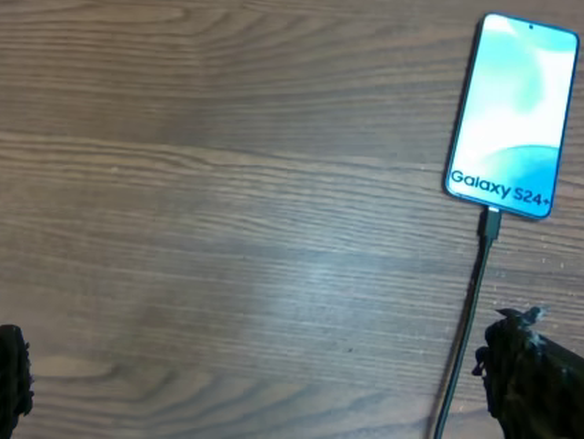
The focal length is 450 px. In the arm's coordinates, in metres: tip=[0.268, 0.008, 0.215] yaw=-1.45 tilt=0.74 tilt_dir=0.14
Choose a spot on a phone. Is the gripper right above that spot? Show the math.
Phone: at (504, 163)
Where the gripper would land: (247, 330)
Error right in the picture ≈ 0.189 m
Error up in the picture ≈ 0.118 m
Picture right, in the arm's axes = (cos(yaw), sin(yaw)) = (cos(-1.45), sin(-1.45)) = (0.121, -0.993)
Picture up, in the arm's axes = (-sin(yaw), cos(yaw)) = (0.993, 0.121)
Move = error right * picture right + error up * picture up = 0.189 * (0.121, -0.993) + 0.118 * (0.993, 0.121) = (0.140, -0.173) m
Goal = tip + move = (0.268, 0.008) + (0.140, -0.173) = (0.408, -0.165) m
Length of the move = sqrt(0.140^2 + (-0.173)^2) = 0.223 m
Lined up (within 0.02 m)? 0.223 >= 0.02, so no
